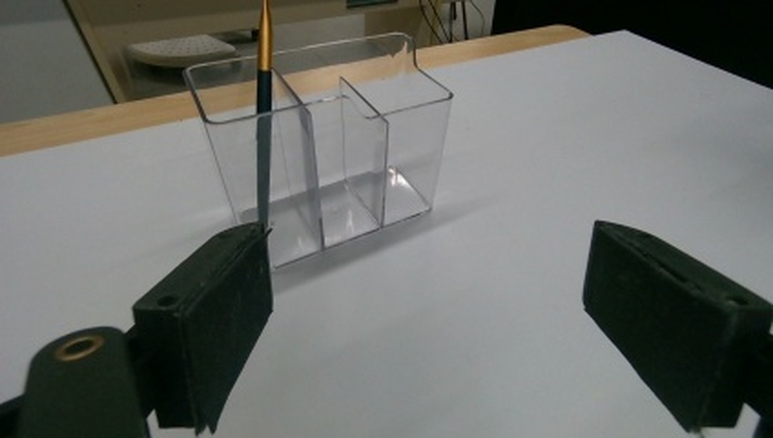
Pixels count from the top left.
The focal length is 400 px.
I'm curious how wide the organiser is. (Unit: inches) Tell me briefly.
It's about 5.0 inches across.
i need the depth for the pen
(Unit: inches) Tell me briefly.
It's about 6.9 inches away.
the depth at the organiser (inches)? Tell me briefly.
Roughly 7.6 inches from the viewpoint.
